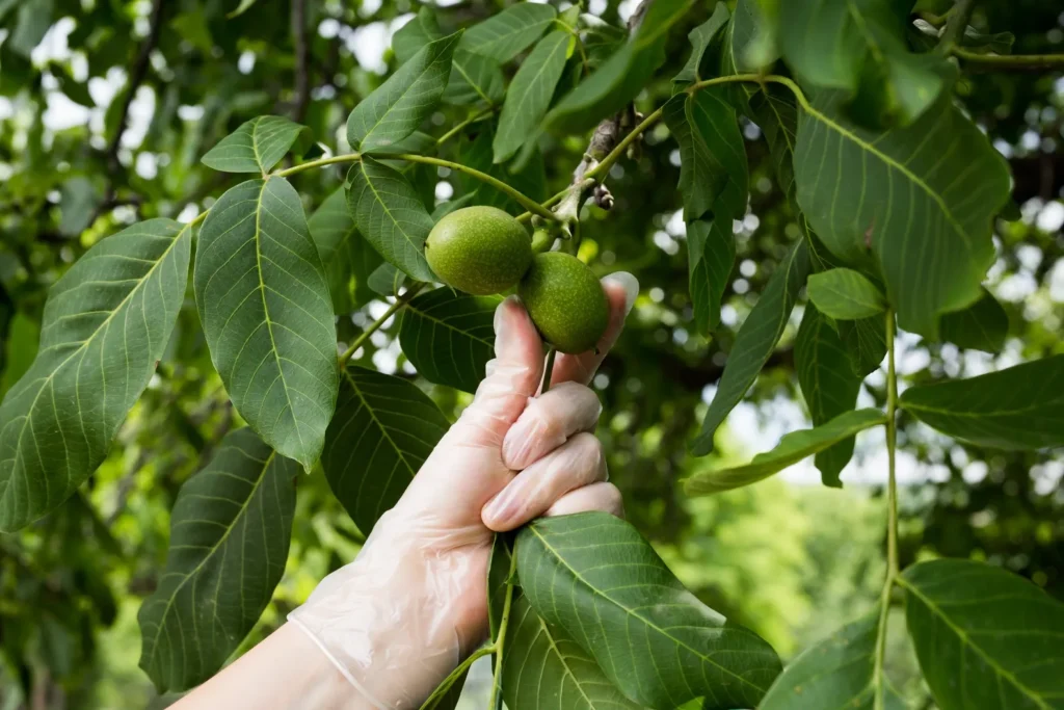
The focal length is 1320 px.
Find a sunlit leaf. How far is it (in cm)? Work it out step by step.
Location: (269, 314)
Endpoints: (244, 182), (308, 470)
Span in pixels = √((308 - 244)² + (470 - 182)²) = 295 px
Physical span ≈ 12.6 cm
Depth = focal length × physical span / span in pixels = 1320 × 12.6 / 295 = 56.4 cm
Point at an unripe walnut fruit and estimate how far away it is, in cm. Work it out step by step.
Location: (479, 251)
Endpoints: (425, 246), (531, 255)
Span in pixels = √((531 - 425)² + (255 - 246)²) = 106 px
Physical span ≈ 4.6 cm
Depth = focal length × physical span / span in pixels = 1320 × 4.6 / 106 = 57.3 cm
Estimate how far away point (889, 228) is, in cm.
45.2
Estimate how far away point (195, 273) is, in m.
0.57
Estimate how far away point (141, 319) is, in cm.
58.0
